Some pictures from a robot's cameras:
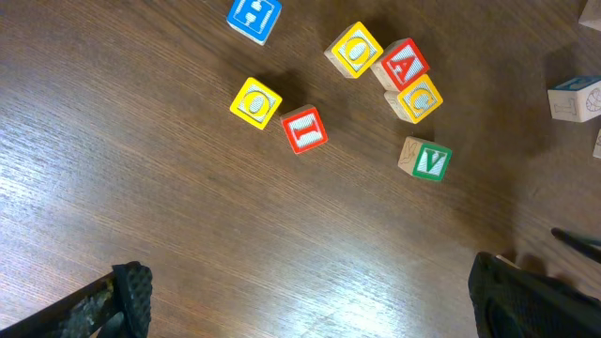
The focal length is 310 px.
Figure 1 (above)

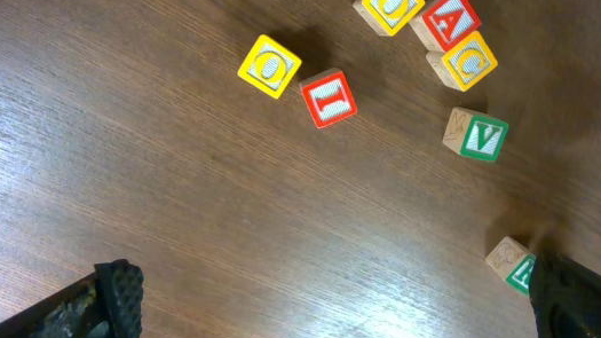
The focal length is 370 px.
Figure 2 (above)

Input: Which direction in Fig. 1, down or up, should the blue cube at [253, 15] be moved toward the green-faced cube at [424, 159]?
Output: down
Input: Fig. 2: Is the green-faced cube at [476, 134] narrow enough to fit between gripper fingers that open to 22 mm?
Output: No
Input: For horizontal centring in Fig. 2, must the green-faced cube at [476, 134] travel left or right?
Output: left
